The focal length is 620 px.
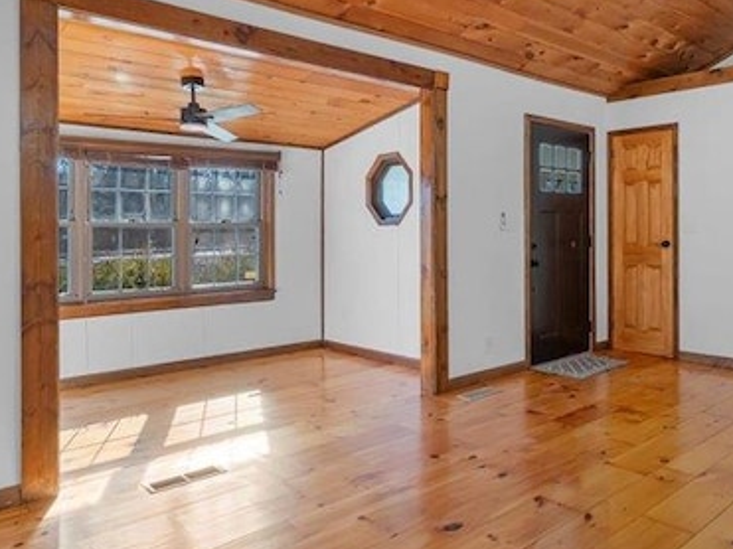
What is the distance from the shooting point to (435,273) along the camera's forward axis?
4.42 meters

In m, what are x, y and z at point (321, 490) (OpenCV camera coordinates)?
(-0.18, 0.97, 2.96)

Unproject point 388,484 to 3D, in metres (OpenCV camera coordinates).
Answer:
(0.12, 0.97, 2.97)

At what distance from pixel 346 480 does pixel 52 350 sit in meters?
1.43

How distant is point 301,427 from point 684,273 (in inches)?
138

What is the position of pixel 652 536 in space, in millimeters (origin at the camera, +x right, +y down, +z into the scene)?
(1100, 1001, 2299)

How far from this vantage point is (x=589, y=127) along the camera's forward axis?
549 cm

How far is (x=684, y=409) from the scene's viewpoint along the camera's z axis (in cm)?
381

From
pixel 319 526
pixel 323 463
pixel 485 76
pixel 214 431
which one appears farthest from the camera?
pixel 485 76

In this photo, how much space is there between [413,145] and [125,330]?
2.83m

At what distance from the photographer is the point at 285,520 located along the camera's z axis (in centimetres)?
269

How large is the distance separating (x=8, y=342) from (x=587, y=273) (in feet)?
14.7

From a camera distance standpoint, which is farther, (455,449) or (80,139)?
(80,139)

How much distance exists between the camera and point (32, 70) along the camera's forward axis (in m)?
2.90

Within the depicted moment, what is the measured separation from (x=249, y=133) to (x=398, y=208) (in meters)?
1.49

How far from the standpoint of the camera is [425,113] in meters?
4.38

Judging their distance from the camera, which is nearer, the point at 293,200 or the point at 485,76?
the point at 485,76

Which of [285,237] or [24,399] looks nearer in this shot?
[24,399]

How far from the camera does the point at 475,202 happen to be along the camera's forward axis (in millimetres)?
4685

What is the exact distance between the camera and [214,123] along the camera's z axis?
452cm

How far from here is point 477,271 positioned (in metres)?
4.73

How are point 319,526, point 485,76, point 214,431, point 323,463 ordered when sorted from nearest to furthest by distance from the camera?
point 319,526, point 323,463, point 214,431, point 485,76

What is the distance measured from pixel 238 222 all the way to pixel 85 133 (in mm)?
1460
